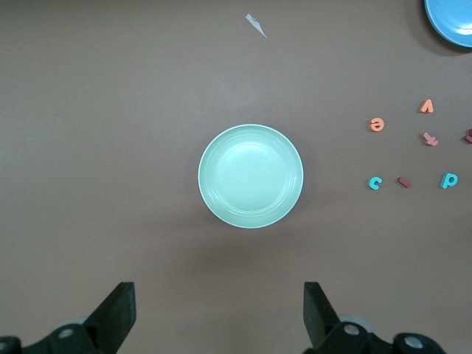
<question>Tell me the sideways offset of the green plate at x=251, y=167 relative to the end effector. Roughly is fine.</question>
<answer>right 4 centimeters</answer>
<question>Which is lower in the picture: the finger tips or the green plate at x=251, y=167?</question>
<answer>the finger tips</answer>
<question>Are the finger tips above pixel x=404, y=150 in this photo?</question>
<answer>no</answer>
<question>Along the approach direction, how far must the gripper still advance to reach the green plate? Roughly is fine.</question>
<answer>40 centimeters</answer>
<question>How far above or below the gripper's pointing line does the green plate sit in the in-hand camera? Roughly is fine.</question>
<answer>up 5 centimeters</answer>
